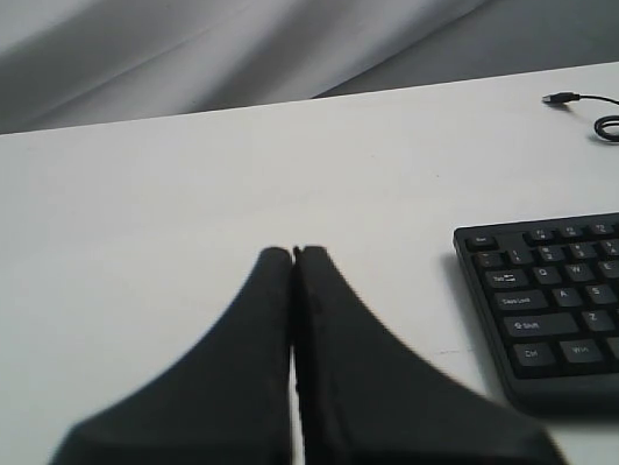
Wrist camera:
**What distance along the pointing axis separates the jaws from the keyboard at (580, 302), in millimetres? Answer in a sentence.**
The fingertips would draw level with the keyboard at (580, 302) after a forward move of 169 millimetres.

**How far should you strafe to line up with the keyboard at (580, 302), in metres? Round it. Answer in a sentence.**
To line the gripper up with the keyboard at (580, 302), it needs to move 0.16 metres right.

